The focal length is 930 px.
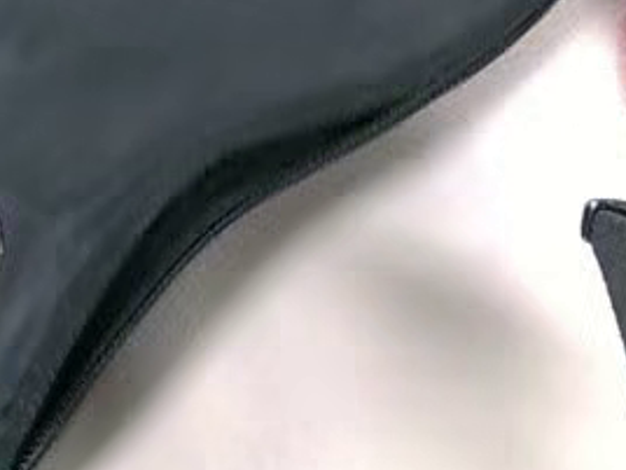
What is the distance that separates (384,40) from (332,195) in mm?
35

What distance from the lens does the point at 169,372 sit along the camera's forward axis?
0.564 ft

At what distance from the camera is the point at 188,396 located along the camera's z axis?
6.73 inches

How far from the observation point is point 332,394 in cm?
17.1

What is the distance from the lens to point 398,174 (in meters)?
0.183

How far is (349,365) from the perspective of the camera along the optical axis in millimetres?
172

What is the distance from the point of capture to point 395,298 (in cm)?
17.6

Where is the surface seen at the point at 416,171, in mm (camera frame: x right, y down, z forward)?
(20, -13, 184)

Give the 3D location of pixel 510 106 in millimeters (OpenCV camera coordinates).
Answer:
(39, -26, 188)

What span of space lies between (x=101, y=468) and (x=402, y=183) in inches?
3.06

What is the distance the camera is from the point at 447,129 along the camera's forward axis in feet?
0.611

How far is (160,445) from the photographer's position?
168 millimetres

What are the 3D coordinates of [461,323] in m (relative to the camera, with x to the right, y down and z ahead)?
(0.026, 0.016, 0.173)

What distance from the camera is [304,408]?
0.170 metres

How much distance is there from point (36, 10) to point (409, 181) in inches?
3.63
